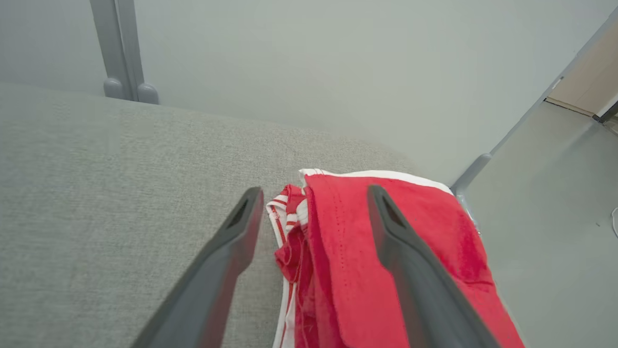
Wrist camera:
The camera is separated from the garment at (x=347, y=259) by 13.8 cm.
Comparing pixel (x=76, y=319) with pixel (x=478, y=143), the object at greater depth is pixel (x=478, y=143).
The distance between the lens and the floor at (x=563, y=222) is 104.4 cm.
